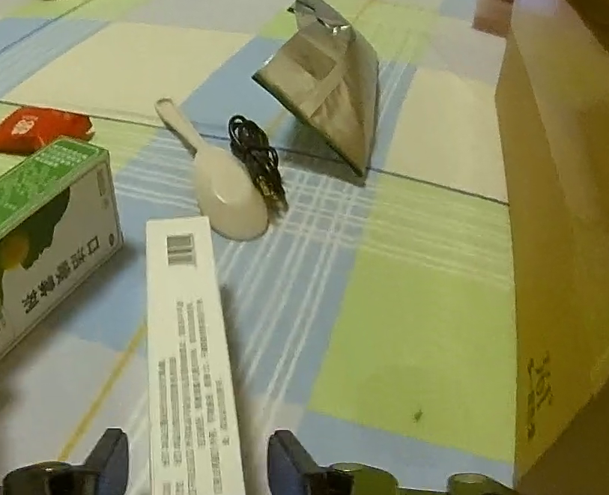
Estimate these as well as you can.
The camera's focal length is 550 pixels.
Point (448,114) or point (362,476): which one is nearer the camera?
Point (362,476)
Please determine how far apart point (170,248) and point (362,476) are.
0.136 meters
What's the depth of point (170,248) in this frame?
0.208 meters
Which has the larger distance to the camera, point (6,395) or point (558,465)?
Point (6,395)
